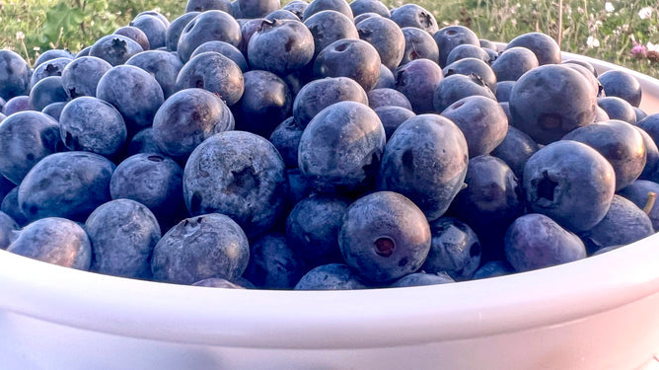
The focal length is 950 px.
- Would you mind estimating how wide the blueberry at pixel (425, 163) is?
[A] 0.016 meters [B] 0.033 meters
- A
